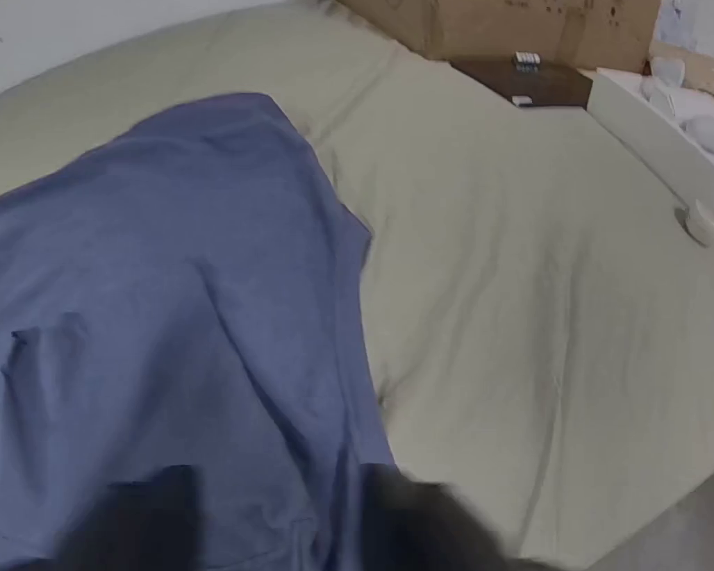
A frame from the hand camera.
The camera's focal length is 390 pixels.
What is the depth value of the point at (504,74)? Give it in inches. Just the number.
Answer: 20.6
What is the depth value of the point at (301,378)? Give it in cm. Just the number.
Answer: 21.4
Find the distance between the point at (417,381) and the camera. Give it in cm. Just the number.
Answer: 22.4
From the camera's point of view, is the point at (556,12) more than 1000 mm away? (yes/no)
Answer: no
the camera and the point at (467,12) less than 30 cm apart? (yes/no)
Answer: no
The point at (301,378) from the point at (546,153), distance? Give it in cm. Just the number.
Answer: 34.9
